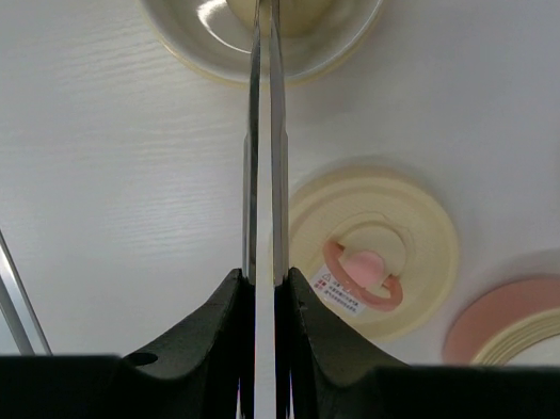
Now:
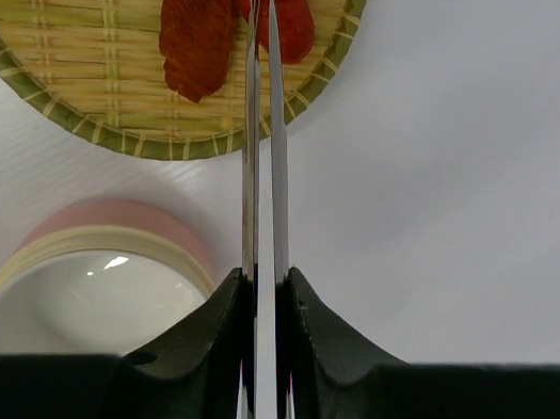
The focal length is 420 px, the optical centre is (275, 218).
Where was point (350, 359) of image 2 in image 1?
on the gripper
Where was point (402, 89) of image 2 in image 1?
out of view
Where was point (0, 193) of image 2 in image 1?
[499, 249]
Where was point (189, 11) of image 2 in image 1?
out of view
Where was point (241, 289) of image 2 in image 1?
on the gripper
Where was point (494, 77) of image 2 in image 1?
out of view
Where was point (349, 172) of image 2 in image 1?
out of view
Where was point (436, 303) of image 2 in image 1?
out of view
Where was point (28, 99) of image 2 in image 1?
out of view
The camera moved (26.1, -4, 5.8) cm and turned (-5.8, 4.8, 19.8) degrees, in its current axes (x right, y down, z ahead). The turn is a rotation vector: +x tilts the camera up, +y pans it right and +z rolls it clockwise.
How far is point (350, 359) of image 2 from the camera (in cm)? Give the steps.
In image 1: it moves with the camera, so can't triangulate
Estimated depth ≈ 7.3 cm
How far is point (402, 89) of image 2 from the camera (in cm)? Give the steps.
In image 1: out of view, so can't triangulate
Estimated depth ≈ 23.9 cm
